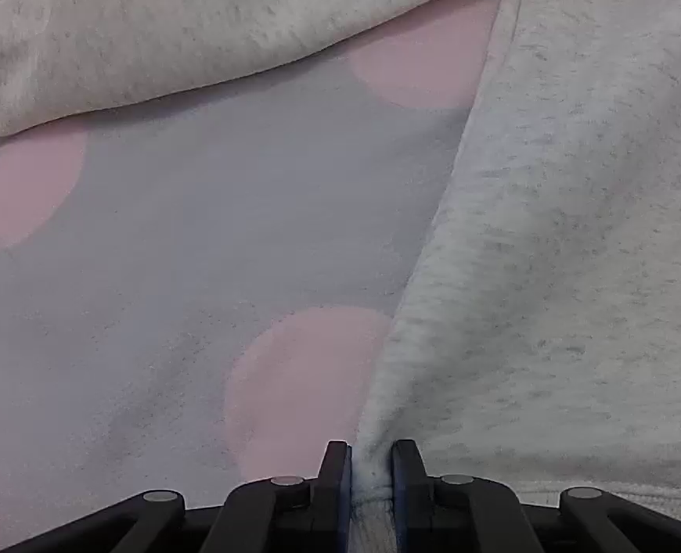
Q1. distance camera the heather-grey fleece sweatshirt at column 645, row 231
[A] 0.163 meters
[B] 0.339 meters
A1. A

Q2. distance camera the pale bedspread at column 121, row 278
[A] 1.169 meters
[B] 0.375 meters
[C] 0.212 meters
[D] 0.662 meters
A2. C

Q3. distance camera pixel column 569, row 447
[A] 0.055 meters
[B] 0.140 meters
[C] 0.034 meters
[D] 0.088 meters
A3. B

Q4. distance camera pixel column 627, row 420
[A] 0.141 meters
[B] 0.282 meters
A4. A

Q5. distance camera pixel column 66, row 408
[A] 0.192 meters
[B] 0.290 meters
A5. A

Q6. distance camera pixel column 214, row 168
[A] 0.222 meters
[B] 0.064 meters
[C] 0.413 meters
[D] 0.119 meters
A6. A

